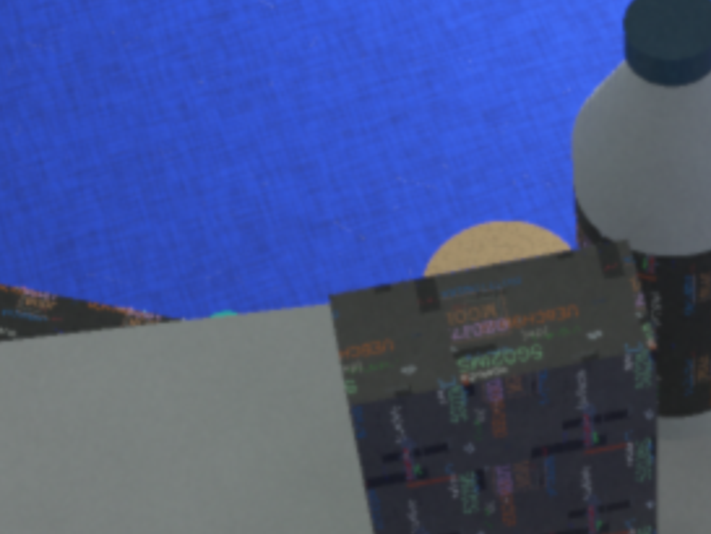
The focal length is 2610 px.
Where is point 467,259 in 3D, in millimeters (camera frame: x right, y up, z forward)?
(70, 5, 1637)

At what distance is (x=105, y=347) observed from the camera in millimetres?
978

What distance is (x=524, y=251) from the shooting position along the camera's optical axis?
163.6cm

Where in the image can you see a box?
[506, 449]

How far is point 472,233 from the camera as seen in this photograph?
5.406ft

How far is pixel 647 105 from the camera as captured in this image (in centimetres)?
80.6

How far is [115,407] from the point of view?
0.963 meters

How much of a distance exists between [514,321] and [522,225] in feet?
2.919

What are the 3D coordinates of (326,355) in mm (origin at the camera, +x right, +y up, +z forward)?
(-11, -33, 966)

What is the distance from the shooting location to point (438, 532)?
81.8 centimetres

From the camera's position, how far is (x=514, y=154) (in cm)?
168.4

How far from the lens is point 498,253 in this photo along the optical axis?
163.7 centimetres

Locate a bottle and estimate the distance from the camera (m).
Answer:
(683,201), 0.818 m
